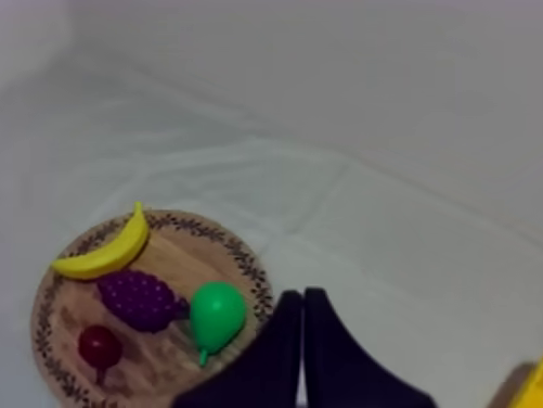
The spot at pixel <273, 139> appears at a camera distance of 27.0 in.
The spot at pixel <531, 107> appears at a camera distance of 17.9 in.
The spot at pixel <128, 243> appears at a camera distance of 19.9 in.
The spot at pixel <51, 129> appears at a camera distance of 27.2 in.
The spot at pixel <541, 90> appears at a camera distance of 17.1 in.
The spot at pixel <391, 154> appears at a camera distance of 24.6 in.
